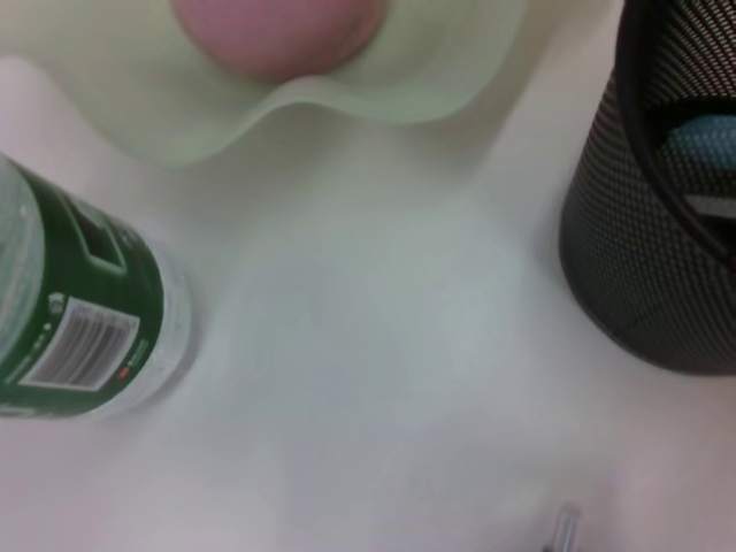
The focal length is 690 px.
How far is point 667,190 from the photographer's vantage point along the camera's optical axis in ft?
0.34

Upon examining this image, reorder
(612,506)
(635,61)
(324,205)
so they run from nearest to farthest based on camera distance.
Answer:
1. (635,61)
2. (612,506)
3. (324,205)

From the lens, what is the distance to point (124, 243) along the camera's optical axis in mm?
178

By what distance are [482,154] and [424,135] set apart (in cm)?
1.9

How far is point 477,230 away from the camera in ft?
0.69

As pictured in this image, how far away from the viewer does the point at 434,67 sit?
0.661 feet

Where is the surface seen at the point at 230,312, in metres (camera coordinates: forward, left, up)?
(0.217, 0.045, -0.011)

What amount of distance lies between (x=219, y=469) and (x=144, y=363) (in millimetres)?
43

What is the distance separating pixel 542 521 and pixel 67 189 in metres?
0.18

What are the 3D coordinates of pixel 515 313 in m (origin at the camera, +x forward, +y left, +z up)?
(0.204, -0.041, -0.010)

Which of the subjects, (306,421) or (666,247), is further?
(306,421)

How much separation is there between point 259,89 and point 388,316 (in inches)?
3.30

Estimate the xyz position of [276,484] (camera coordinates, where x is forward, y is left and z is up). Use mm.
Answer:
(204, 29, -60)

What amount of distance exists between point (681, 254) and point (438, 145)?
11.6 centimetres

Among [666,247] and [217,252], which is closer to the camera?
[666,247]

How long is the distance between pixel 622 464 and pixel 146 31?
7.56 inches

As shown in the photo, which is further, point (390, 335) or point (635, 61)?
point (390, 335)

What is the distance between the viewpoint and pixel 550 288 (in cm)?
20.5

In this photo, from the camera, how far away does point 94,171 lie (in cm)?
23.4

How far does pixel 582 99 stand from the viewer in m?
0.21

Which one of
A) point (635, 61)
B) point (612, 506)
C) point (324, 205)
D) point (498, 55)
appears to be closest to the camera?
point (635, 61)

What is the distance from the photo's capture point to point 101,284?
6.25 inches

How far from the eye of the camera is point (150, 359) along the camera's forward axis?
0.19 m
